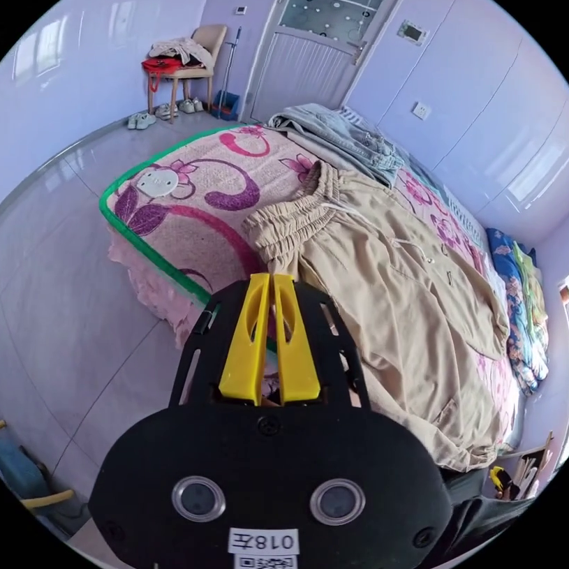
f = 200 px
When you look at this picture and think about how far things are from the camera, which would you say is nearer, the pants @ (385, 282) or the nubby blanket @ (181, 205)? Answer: The nubby blanket
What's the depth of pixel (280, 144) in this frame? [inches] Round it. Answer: 19 inches
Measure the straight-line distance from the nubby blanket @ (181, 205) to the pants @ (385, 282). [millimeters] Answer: 417 millimeters
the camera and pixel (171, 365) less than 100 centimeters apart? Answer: Yes
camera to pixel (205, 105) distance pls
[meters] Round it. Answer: 1.66 meters
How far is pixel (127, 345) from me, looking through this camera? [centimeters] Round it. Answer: 71 centimeters
